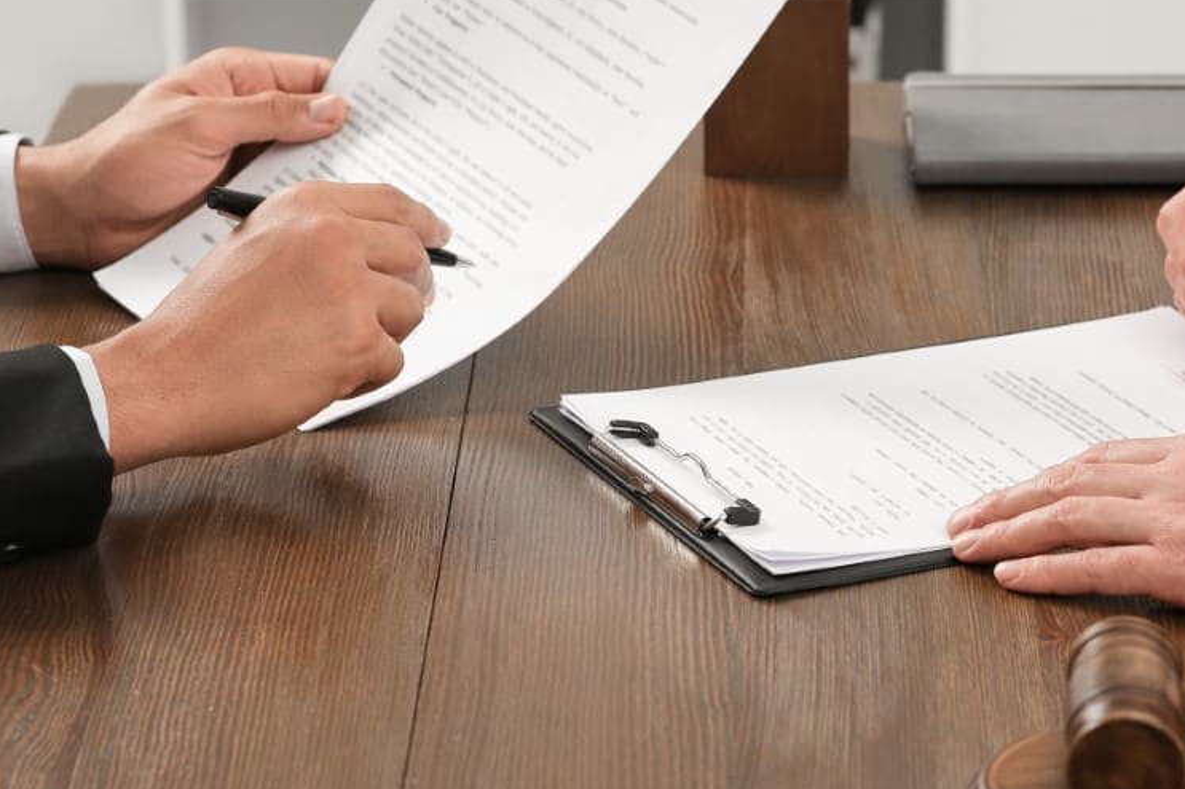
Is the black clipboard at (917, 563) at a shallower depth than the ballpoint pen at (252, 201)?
yes
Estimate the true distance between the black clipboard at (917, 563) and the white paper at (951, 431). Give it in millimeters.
~96 millimeters
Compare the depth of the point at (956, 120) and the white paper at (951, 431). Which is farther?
the point at (956, 120)
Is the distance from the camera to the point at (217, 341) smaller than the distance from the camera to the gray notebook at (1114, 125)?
yes
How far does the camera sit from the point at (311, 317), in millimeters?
~1069 millimeters
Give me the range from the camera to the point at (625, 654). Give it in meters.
~0.952 meters
